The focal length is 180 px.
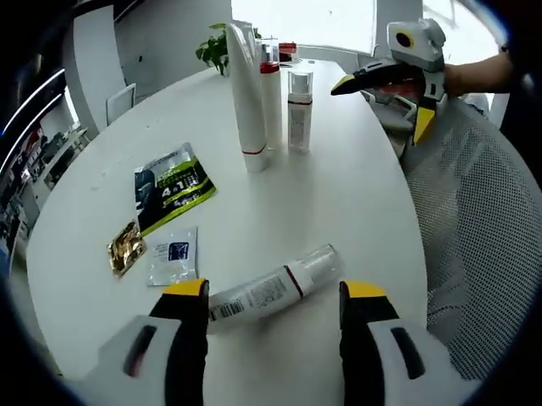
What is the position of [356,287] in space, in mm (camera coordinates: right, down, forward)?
(51, 53, 95)

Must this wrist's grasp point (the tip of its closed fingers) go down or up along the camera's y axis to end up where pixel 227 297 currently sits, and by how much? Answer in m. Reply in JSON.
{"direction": "down", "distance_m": 0.018}

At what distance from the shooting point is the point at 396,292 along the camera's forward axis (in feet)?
0.421

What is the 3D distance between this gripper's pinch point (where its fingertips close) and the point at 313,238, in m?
0.066

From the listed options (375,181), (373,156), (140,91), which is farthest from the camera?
(140,91)

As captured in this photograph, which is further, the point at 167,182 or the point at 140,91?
the point at 140,91

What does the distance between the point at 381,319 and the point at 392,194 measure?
19.1cm

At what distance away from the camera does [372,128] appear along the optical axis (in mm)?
315

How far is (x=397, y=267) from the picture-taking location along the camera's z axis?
0.473 feet

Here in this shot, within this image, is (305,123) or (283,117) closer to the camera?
(305,123)

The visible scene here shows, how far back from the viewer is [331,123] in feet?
1.059

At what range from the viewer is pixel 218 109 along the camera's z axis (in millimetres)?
398

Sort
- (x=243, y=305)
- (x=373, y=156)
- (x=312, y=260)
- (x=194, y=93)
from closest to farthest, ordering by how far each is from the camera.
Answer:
(x=243, y=305)
(x=312, y=260)
(x=373, y=156)
(x=194, y=93)

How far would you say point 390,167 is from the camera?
0.237 m

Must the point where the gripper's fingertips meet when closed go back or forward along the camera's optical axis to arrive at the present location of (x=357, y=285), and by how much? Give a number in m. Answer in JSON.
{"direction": "back", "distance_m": 0.028}

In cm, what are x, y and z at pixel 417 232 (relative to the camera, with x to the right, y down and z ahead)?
(17.5, 3.6, 16.6)

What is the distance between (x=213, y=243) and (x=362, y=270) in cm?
15.0

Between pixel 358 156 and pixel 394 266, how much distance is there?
0.572 ft

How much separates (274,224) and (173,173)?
18.0cm

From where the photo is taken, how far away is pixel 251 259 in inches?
6.38

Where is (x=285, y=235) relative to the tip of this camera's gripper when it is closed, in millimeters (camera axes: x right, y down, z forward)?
(13, -17, 53)

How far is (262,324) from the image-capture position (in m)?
0.124

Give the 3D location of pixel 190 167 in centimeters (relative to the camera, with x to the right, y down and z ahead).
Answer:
(-13.1, -5.5, 25.1)

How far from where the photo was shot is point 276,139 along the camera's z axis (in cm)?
25.8

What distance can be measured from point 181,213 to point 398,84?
1.184ft

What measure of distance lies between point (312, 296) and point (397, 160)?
262 millimetres

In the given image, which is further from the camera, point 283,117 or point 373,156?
point 283,117
